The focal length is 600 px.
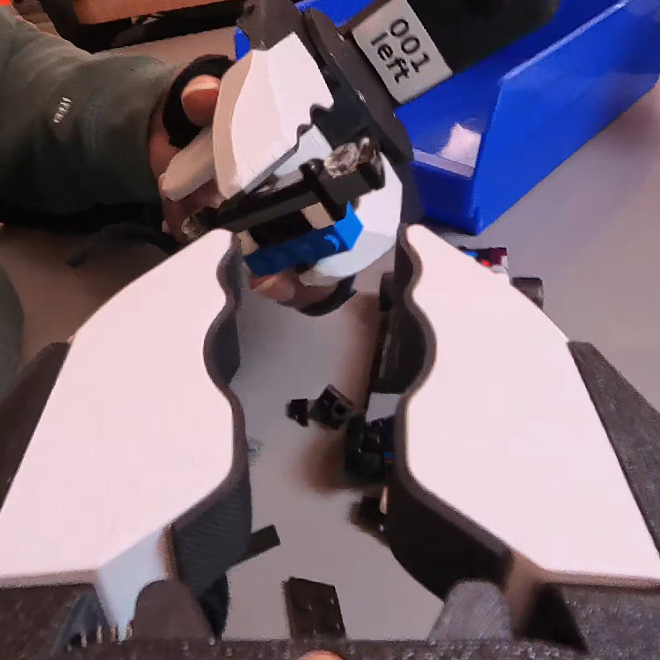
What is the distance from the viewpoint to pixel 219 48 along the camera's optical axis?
686mm

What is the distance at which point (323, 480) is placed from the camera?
0.256 meters

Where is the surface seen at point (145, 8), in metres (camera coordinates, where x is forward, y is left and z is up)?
(0.731, 0.239, 0.421)

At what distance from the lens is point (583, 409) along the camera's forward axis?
8.4 centimetres

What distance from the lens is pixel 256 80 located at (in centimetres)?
15.7

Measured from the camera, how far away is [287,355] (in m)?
0.310

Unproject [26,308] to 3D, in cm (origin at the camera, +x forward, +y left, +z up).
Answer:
(36.2, 18.6, 1.6)

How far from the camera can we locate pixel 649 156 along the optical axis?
1.328ft

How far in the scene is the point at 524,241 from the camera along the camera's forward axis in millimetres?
355

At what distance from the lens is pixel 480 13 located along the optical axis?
224 millimetres

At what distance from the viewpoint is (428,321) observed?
0.099 m

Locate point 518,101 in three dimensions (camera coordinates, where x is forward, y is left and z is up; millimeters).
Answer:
(307, -100, 123)
